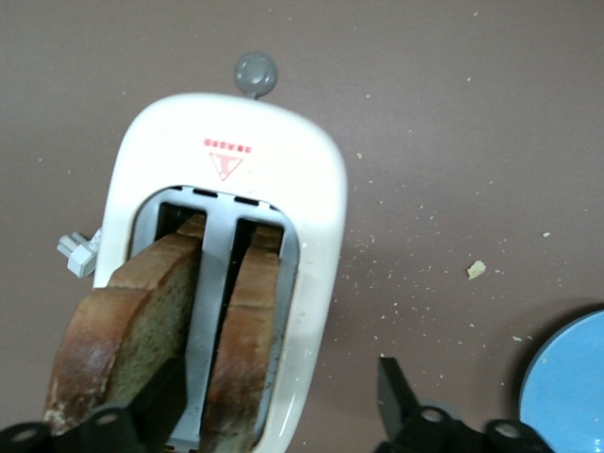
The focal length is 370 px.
Q1. Which sits further from the lens, point <91, 341> or point <515, 410>?
A1. point <515, 410>

Q2. Tell me how far into the scene point <360, 418> sits, measured from the camera. A rough figure will do. Spell it out.
A2. thirty-seven centimetres

Q3. Find the depth of point <578, 333>. A rough figure will do. Spell it out.
A3. thirty-five centimetres

Q4. Estimate depth: point <217, 372>. A rough figure will do. Spell it out.
A4. twelve centimetres

Q5. Is it the case that point <226, 256> lies farther from the camera than point <562, 122>?
A5. no

Q6. need distance point <360, 418> to point <562, 122>
A rough figure will do. Spell it out.
A6. thirty-five centimetres

